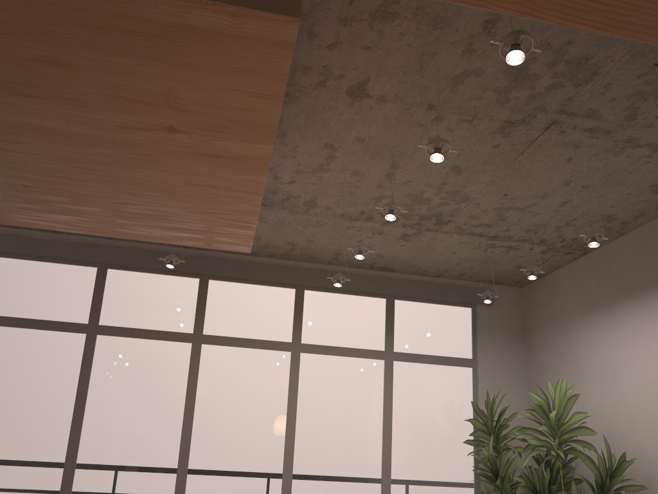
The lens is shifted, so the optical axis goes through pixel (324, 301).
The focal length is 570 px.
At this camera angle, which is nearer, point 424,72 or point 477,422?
point 424,72

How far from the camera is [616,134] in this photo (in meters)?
3.56

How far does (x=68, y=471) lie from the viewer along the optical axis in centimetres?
525

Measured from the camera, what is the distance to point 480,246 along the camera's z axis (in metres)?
5.50

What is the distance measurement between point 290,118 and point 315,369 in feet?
9.89

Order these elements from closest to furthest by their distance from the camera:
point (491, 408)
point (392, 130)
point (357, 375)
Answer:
1. point (392, 130)
2. point (491, 408)
3. point (357, 375)

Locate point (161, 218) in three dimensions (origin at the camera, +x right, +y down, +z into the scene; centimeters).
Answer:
(-94, -48, 327)

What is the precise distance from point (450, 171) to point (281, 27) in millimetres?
2594

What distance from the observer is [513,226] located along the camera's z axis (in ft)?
16.4

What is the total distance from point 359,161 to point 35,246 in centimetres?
355

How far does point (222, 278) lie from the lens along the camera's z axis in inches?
236

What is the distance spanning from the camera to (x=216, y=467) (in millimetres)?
5518

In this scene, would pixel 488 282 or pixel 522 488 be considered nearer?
pixel 522 488

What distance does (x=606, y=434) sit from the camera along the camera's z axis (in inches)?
198

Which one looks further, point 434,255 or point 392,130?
point 434,255

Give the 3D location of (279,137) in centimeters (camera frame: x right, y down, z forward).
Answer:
(-31, -111, 381)

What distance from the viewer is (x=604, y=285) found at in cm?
525

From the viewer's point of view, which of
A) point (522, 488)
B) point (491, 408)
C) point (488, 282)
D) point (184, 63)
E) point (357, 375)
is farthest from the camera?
point (488, 282)

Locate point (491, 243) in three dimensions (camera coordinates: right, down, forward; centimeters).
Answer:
(159, -56, 542)

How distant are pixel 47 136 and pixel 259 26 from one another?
123 cm

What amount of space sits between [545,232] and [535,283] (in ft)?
4.75

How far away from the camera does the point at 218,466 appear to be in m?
5.53

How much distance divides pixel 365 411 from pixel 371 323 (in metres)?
0.95
